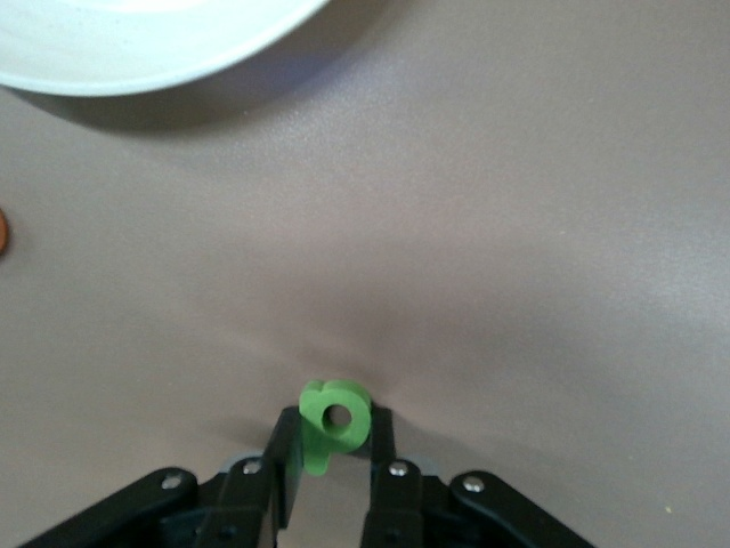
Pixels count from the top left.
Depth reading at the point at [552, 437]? about 0.155 m
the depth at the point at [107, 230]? about 0.149 m
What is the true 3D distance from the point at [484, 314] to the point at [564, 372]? about 0.035 m
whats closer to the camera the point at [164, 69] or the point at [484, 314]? the point at [164, 69]
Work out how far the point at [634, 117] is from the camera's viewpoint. about 0.136 m
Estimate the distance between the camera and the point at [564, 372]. about 0.151 m
